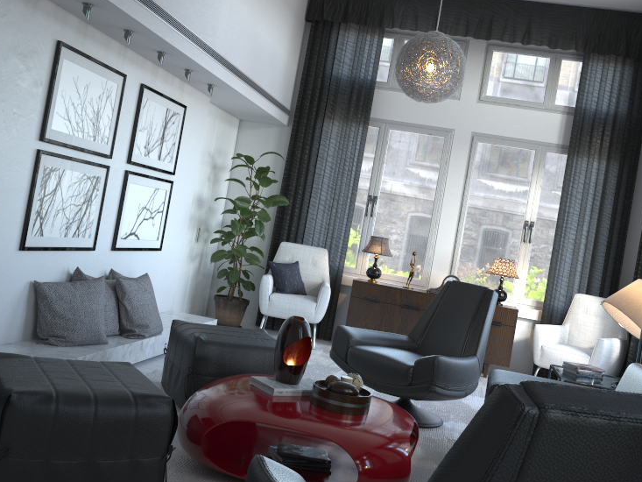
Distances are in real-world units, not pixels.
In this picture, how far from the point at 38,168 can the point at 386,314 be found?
347 centimetres

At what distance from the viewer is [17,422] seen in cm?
234

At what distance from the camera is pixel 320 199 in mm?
7095

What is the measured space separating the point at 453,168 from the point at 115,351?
375cm

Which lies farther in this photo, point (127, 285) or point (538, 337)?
point (538, 337)

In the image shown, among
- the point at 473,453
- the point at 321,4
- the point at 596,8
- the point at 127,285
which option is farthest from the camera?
the point at 321,4

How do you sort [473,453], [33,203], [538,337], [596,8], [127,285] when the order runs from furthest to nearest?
[596,8]
[538,337]
[127,285]
[33,203]
[473,453]

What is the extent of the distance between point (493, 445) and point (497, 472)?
4 cm

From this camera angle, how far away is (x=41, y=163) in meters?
3.98

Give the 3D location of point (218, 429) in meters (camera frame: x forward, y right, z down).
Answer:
(3.51, -0.46, 0.84)

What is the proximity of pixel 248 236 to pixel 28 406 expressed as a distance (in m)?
4.69

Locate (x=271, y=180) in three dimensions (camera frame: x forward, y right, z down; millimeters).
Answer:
(6638, -427, -523)

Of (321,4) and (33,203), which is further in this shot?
(321,4)

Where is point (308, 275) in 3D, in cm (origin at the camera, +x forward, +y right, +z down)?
(695, -11, 31)

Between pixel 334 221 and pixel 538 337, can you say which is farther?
pixel 334 221

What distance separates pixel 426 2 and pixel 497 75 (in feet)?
3.05

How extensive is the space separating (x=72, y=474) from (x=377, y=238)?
178 inches

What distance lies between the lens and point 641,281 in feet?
14.1

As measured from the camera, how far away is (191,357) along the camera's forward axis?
3.87 meters

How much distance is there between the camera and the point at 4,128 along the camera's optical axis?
364 cm

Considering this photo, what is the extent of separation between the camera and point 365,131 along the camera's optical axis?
7031mm

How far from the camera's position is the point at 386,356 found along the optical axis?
14.3 feet

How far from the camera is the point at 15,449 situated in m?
2.35
